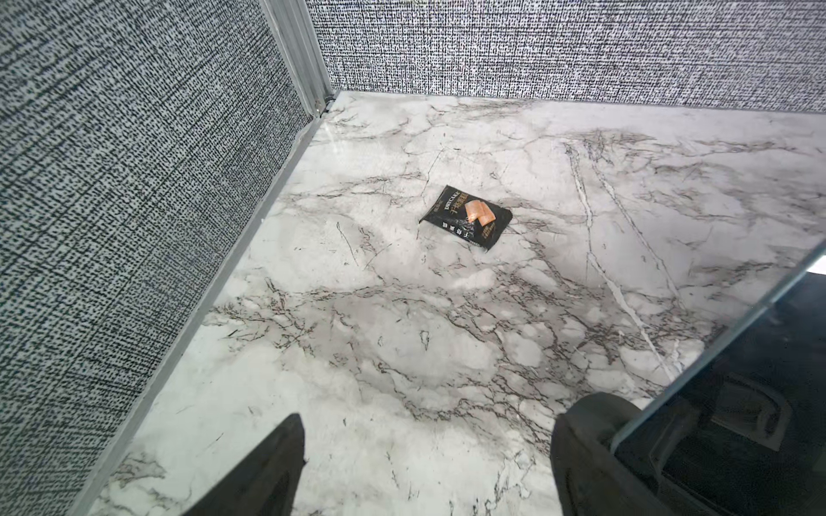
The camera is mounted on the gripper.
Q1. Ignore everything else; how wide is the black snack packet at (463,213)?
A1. 39 millimetres

